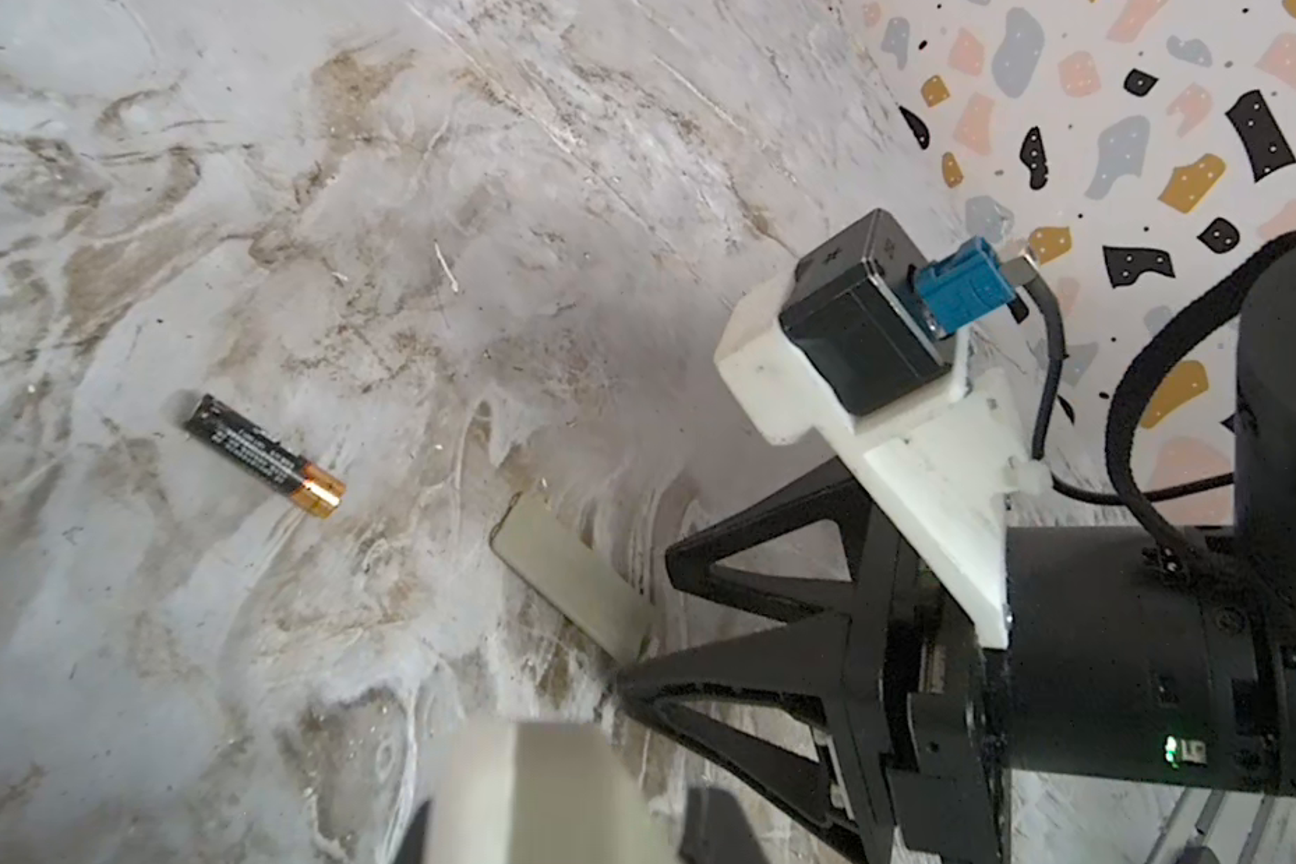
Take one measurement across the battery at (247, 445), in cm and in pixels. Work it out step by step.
Actual size ≈ 4.3 cm
Edges: (194, 410), (338, 506)
Size in the image = √((338 − 194)² + (506 − 410)²) = 173 px
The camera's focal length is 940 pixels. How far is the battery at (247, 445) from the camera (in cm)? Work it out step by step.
Depth = focal length × actual size ÷ size in the image = 940 × 4.3 ÷ 173 = 23.4 cm
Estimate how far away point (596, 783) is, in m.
0.070
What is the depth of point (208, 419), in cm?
23.7
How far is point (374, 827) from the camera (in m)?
0.225
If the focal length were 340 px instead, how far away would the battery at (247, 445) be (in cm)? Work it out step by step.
Depth = focal length × actual size ÷ size in the image = 340 × 4.3 ÷ 173 = 8.5 cm
